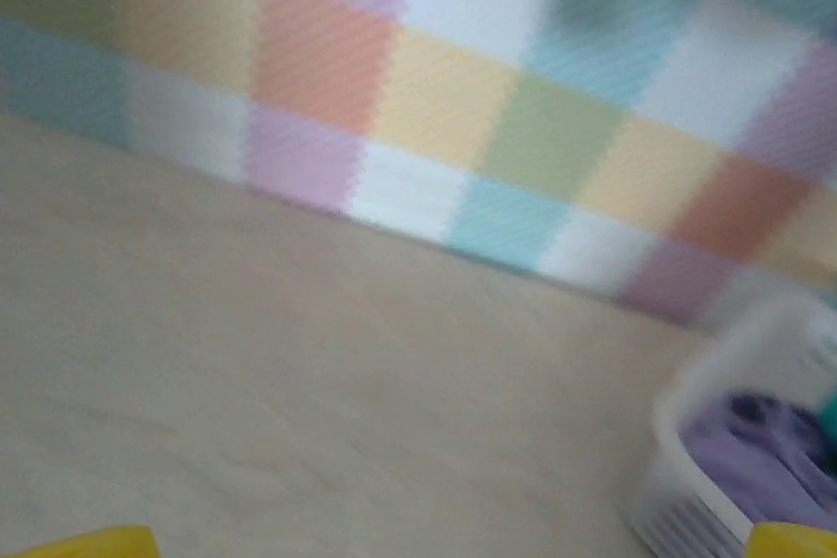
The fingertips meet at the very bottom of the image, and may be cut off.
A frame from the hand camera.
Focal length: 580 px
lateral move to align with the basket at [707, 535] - Right 15cm.
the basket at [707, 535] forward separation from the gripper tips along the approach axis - 17cm.
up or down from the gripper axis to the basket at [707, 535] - Down.
